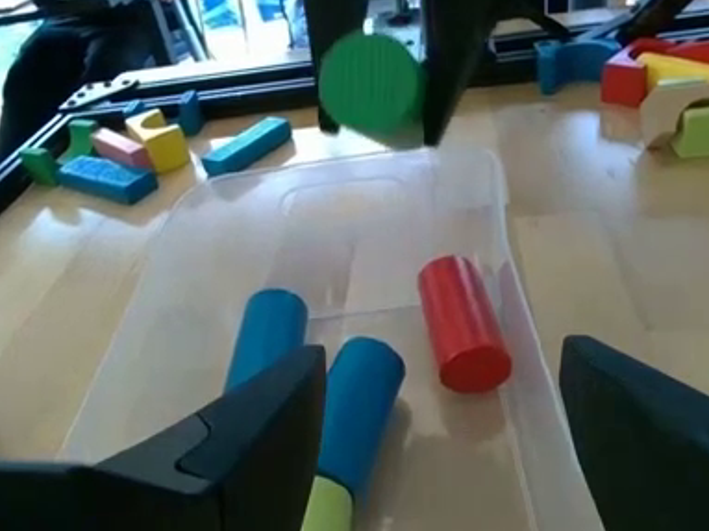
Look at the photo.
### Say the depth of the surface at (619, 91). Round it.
Around 0.44 meters

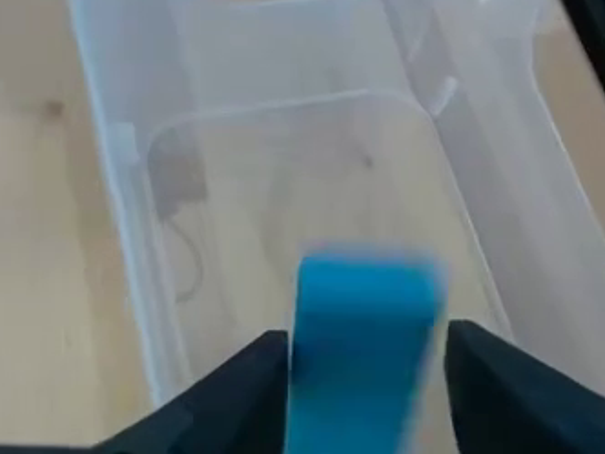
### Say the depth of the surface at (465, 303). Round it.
Around 0.22 meters

